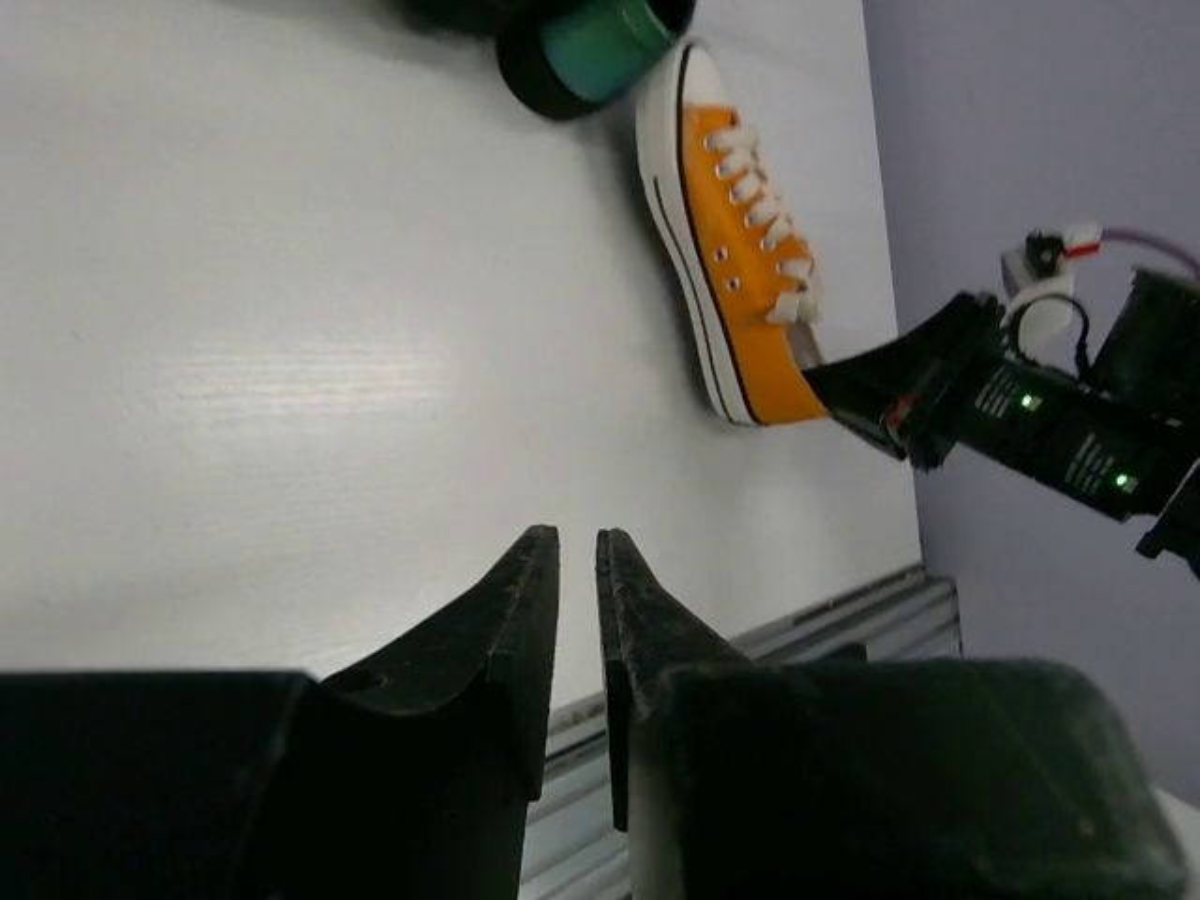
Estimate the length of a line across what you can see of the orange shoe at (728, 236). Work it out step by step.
Physical span ≈ 7.7 cm
Opposite edges: (673, 254), (791, 217)
Span in pixels = √((791 − 673)² + (254 − 217)²) = 124 px
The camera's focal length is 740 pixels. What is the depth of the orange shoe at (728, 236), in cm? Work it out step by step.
Distance = focal length × physical span / span in pixels = 740 × 7.7 / 124 = 46.0 cm
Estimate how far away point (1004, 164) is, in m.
0.701
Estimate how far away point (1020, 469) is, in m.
0.395
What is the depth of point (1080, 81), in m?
0.650
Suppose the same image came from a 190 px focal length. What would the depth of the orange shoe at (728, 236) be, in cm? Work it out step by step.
Distance = focal length × physical span / span in pixels = 190 × 7.7 / 124 = 11.8 cm
